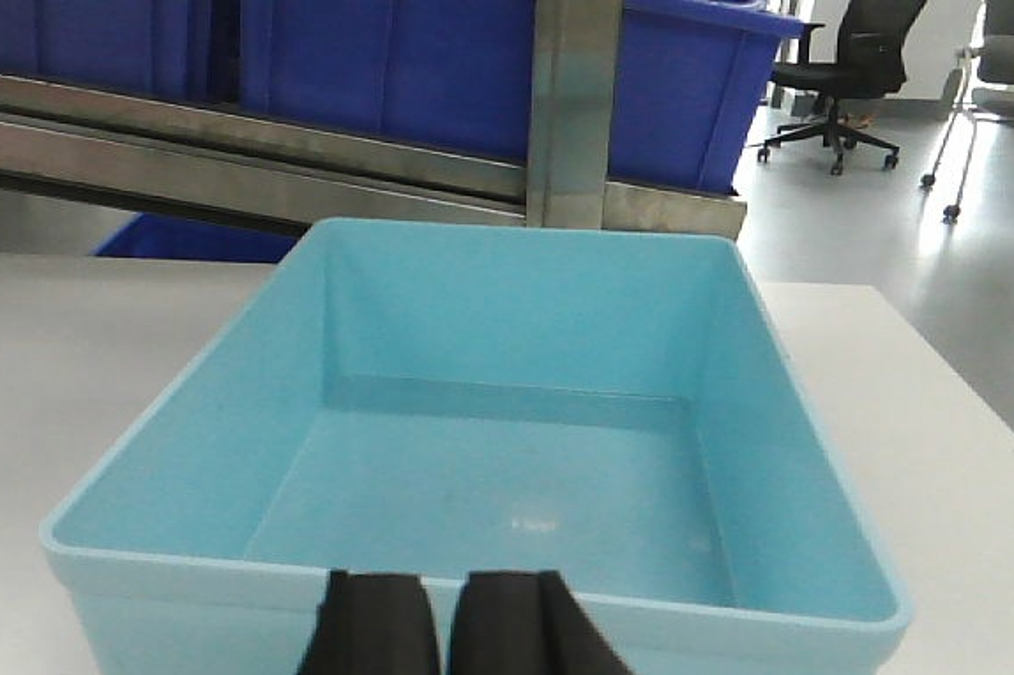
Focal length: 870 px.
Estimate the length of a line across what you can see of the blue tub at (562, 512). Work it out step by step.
True size ~ 23.8 cm
Edges: (77, 490), (862, 527)
Apparent size = sqrt((862 - 77)**2 + (527 - 490)**2) = 786 px
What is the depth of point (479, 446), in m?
0.484
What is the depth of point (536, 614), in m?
0.100
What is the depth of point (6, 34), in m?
0.716
